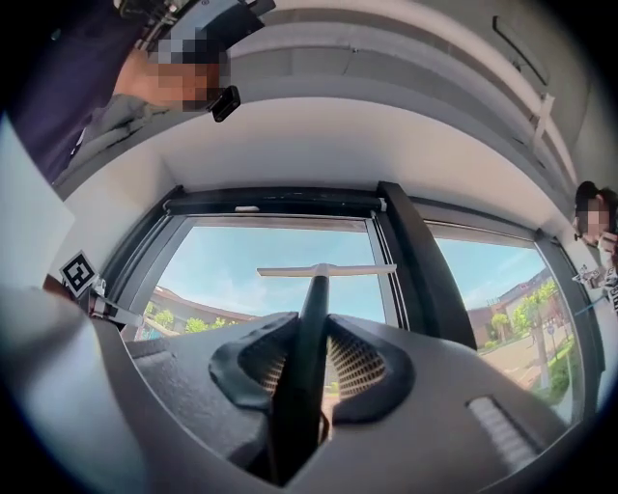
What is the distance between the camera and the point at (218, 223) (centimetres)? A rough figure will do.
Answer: 50 centimetres
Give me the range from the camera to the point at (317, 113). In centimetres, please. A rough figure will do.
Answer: 30 centimetres
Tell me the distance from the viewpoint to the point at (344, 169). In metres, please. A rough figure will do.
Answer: 0.42 metres
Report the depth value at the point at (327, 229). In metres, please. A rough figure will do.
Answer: 0.47 metres
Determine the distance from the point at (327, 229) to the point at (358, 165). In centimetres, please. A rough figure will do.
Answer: 22 centimetres
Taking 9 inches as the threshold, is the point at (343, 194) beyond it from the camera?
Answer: yes
